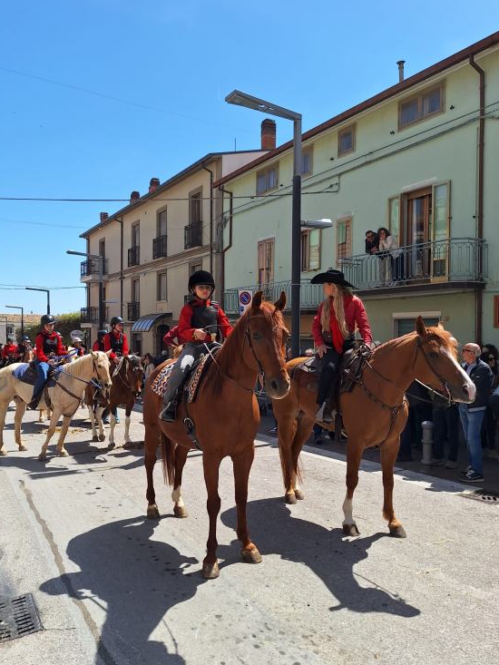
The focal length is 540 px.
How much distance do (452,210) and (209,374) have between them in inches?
410

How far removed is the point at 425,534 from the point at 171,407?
2881 mm

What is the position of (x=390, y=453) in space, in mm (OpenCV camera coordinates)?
(1493, 1278, 5766)

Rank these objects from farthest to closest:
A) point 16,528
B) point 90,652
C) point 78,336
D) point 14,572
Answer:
point 78,336, point 16,528, point 14,572, point 90,652

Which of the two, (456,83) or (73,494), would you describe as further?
(456,83)

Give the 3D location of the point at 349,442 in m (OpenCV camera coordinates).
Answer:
(1.05, 1.15, 5.69)

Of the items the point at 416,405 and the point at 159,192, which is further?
the point at 159,192

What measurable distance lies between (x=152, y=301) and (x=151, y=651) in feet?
95.1

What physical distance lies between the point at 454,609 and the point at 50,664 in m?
2.82

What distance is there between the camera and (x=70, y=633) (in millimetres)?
3598

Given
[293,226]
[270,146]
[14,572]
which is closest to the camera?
[14,572]

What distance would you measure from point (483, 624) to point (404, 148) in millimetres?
13274

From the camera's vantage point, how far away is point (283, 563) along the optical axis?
4.82 metres

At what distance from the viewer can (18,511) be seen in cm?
627

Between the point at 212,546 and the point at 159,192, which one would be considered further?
the point at 159,192

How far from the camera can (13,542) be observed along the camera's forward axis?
5.26 meters

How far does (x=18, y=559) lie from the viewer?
15.9 feet

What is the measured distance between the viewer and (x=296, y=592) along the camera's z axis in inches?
168

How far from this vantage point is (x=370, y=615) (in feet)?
12.8

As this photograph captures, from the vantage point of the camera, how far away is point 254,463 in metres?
9.00

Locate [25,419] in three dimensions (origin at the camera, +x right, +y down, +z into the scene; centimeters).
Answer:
(-614, 239, 1470)

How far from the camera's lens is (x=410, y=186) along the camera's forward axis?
47.9 ft

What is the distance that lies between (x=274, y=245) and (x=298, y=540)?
54.3ft
